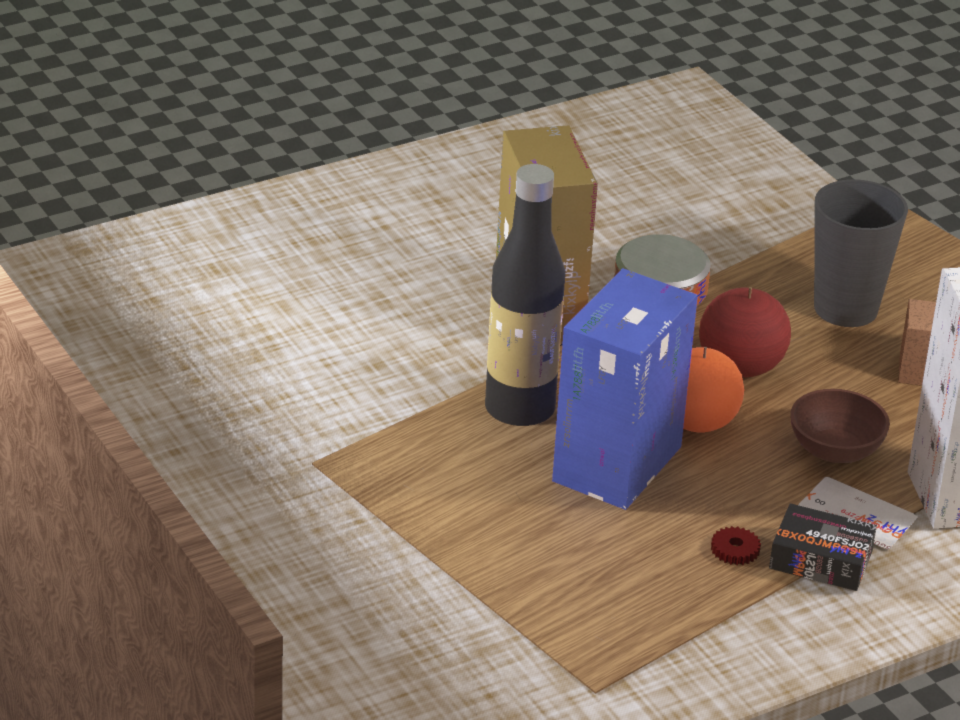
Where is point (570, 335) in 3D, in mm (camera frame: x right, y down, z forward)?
(71, -19, 2220)

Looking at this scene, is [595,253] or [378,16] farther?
[378,16]

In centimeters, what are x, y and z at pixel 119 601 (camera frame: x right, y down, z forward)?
(-25.4, 17.0, 198.9)

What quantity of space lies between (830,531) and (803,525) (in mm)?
22

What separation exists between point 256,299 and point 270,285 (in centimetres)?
2.5

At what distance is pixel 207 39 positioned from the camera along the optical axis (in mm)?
4543

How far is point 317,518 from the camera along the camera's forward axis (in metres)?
2.262

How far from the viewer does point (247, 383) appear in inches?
94.66

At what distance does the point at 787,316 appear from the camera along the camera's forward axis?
7.947 ft

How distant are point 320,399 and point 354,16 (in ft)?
7.591

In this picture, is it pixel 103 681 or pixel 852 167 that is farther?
pixel 852 167

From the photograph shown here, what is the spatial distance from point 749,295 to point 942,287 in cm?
22.8

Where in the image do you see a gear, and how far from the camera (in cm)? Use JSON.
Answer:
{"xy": [738, 552], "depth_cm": 223.5}

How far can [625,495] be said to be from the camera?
227.6cm

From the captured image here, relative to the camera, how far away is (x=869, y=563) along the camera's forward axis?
88.47 inches

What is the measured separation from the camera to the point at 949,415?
222.5 centimetres

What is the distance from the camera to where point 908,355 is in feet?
7.955

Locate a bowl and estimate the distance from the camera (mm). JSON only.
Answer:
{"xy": [839, 424], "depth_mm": 2380}

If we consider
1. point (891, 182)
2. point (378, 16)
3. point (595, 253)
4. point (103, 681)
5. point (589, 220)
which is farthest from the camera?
point (378, 16)
